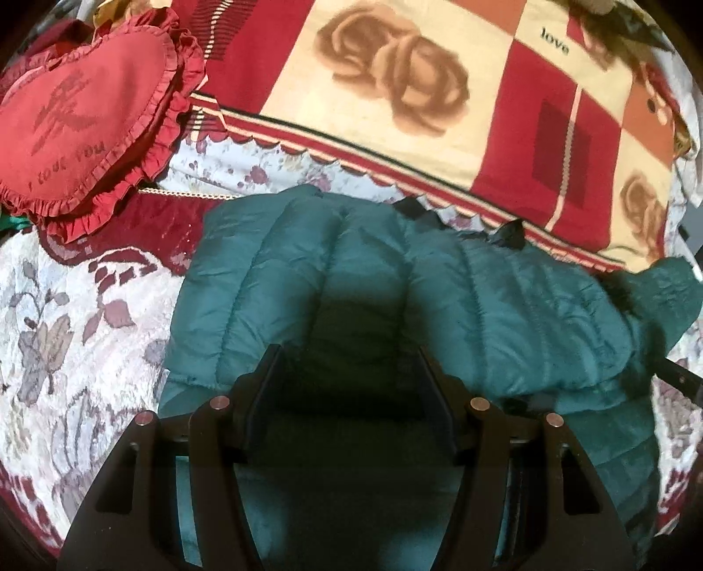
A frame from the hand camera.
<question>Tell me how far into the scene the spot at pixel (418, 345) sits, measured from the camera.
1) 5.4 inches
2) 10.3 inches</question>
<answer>1) 5.4 inches</answer>
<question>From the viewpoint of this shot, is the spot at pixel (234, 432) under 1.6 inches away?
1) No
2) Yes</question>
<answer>1) No</answer>
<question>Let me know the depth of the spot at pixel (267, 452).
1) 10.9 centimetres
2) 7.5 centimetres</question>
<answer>1) 10.9 centimetres</answer>
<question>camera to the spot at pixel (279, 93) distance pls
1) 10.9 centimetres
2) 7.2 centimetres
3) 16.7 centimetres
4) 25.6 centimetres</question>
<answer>4) 25.6 centimetres</answer>
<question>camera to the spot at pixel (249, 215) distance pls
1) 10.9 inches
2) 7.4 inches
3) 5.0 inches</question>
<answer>2) 7.4 inches</answer>
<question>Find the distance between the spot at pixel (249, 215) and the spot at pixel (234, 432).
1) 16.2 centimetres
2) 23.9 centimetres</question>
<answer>1) 16.2 centimetres</answer>
